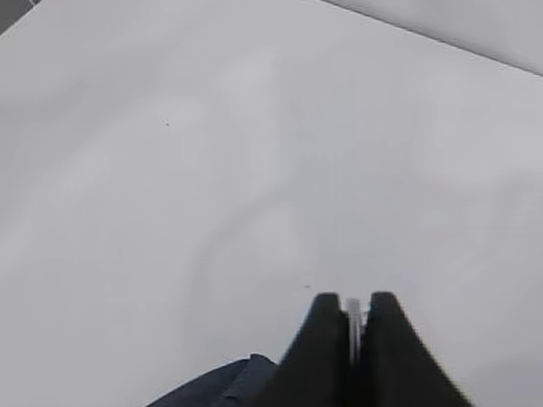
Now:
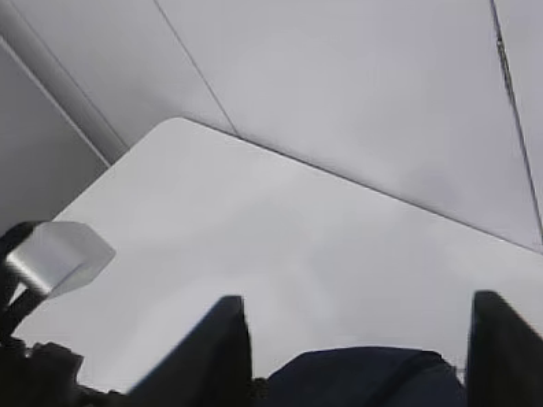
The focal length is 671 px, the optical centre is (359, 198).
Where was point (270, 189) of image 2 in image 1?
[263, 29]
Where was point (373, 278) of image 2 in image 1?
[418, 152]
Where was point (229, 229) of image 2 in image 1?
[205, 81]
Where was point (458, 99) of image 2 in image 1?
out of view
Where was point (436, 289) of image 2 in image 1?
[515, 169]
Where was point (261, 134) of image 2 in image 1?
out of view
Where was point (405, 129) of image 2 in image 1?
out of view
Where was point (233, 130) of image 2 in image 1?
out of view
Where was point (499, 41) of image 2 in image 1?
out of view
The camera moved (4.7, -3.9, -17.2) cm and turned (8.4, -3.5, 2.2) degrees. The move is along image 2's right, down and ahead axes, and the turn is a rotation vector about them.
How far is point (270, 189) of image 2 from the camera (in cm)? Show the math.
Match in image 1: (263, 29)
Lens distortion: small
Without the rotation = (263, 29) rotated by (-8.4, 3.5, -2.2) degrees = (302, 134)
Parallax in y = 134 − 189 = -55 px
Pixels from centre = 134 − 198 = -64 px
Depth = (focal length × move down − pixels from centre × move ahead) / parallax = (671 × (-3.9) − (-64) × (-17.2)) / (-55) = (-2616.9 − 1100.8) / (-55) = -3717.7 / (-55) = 67.6 cm
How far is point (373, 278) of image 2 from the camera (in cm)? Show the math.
Match in image 1: (418, 152)
Lens distortion: small
Without the rotation = (418, 152) rotated by (-8.4, 3.5, -2.2) degrees = (460, 248)
Parallax in x = 460 − 373 = 87 px
Pixels from centre = 460 − 359 = 101 px
Depth = (focal length × move right − pixels from centre × move ahead) / parallax = (671 × 4.7 − 101 × (-17.2)) / 87 = (3153.7 − (-1737.2)) / 87 = 4890.9 / 87 = 56.2 cm
